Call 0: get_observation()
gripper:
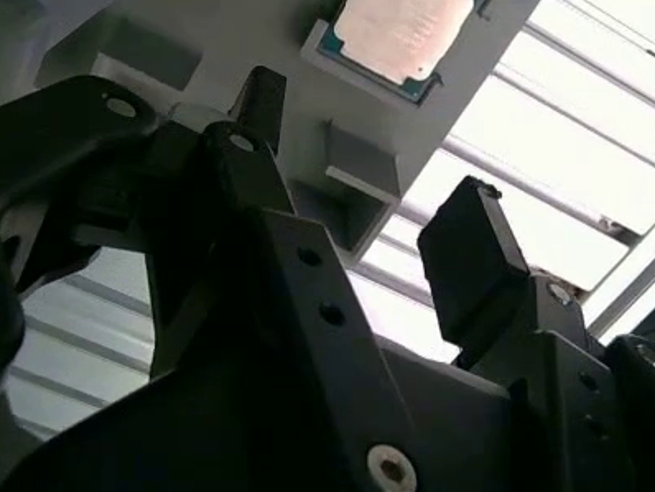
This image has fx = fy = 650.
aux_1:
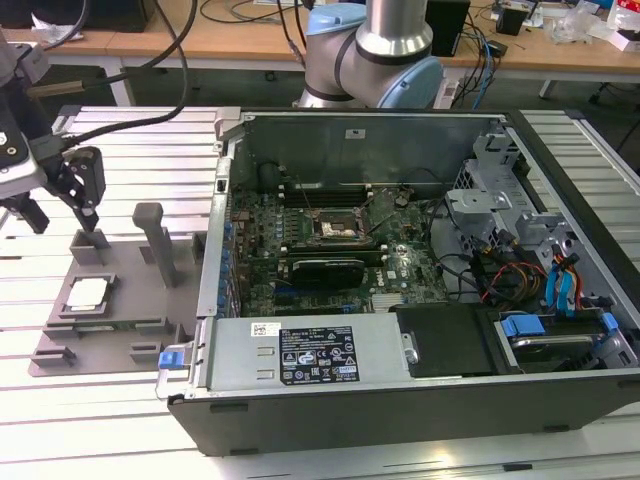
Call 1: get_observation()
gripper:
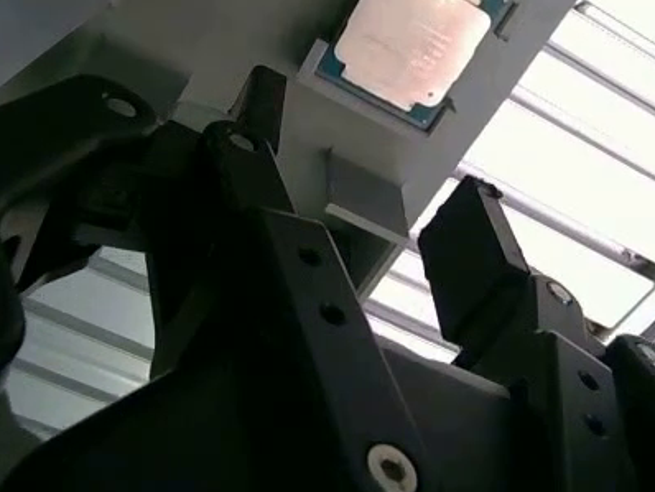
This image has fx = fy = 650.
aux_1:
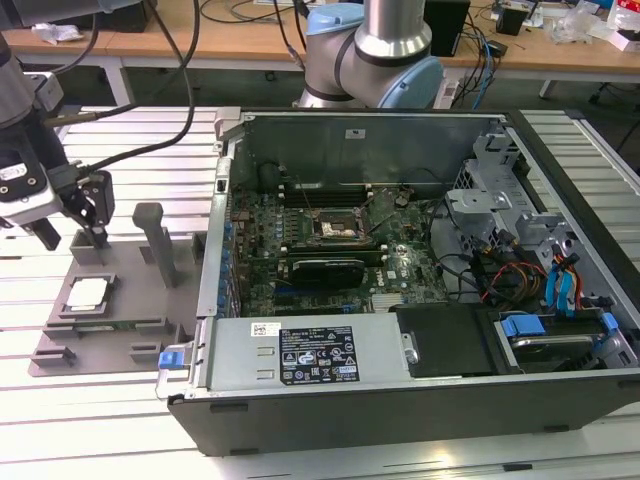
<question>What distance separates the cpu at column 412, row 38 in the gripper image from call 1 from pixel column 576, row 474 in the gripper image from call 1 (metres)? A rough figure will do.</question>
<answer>0.17</answer>
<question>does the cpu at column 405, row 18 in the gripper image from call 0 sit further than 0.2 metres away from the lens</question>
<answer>Yep.</answer>
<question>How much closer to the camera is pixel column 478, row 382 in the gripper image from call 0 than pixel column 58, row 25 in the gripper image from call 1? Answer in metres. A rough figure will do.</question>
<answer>0.08</answer>
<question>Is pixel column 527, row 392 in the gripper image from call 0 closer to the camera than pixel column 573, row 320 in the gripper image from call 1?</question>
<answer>Yep.</answer>
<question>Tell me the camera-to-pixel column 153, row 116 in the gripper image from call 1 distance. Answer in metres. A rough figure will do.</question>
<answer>0.11</answer>
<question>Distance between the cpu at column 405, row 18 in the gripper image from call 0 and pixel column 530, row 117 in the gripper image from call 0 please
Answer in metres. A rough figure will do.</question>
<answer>0.08</answer>
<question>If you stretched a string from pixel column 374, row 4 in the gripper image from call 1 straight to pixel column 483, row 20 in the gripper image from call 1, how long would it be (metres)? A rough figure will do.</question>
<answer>0.04</answer>
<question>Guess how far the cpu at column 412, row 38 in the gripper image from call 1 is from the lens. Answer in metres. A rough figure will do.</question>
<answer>0.21</answer>
